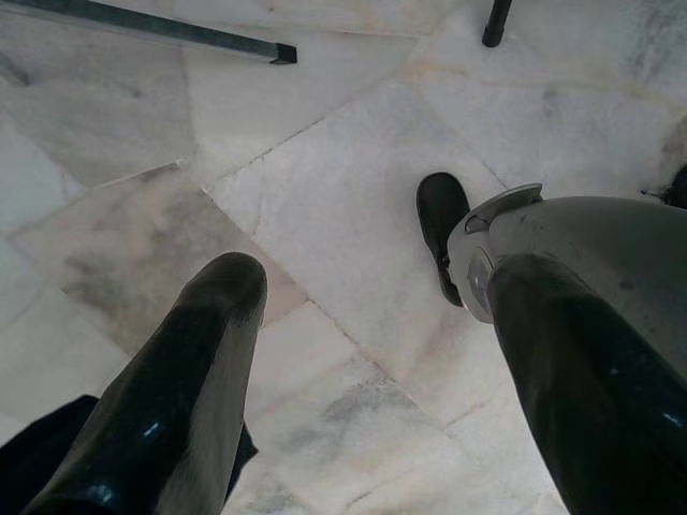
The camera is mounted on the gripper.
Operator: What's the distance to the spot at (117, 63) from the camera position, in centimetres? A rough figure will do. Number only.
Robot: 58
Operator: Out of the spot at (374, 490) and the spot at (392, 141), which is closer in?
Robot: spot at (392, 141)
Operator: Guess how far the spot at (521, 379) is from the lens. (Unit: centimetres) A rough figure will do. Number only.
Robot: 9
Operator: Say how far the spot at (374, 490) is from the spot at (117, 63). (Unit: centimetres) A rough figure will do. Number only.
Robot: 74
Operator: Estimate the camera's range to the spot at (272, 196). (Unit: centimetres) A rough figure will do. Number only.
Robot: 61
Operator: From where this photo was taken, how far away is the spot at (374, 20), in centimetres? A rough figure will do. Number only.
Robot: 55
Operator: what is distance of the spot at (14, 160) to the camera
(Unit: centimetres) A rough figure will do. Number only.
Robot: 63
